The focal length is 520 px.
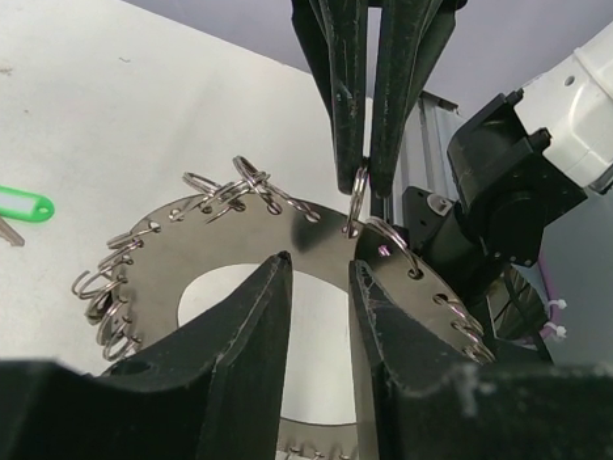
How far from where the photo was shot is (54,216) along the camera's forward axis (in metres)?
0.336

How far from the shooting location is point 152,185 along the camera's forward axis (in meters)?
0.383

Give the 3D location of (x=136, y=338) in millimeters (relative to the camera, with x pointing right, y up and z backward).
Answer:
(-62, -40, -193)

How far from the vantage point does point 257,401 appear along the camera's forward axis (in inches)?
3.68

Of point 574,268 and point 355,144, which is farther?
point 574,268

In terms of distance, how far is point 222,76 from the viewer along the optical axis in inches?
20.12

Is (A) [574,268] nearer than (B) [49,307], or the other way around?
(B) [49,307]

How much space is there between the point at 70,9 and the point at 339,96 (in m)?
0.470

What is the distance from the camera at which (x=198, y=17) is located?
592 millimetres

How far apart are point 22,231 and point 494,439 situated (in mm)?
344

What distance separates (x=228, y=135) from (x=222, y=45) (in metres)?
0.154

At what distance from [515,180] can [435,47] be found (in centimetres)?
17.6

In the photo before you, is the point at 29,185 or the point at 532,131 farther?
the point at 29,185

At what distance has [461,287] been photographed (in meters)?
0.388

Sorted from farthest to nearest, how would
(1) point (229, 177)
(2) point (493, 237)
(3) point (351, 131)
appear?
(1) point (229, 177)
(2) point (493, 237)
(3) point (351, 131)

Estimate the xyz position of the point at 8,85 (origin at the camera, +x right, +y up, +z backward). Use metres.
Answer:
(-0.228, 0.111, -0.399)

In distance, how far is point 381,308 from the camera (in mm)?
103

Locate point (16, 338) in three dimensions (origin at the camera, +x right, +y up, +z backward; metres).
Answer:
(-0.151, -0.057, -0.277)

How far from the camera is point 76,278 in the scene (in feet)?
1.025

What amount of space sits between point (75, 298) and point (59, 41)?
0.272 m

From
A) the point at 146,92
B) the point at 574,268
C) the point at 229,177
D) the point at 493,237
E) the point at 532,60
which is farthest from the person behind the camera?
the point at 532,60

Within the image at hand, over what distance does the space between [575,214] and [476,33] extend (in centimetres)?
24.0

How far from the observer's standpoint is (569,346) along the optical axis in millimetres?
427
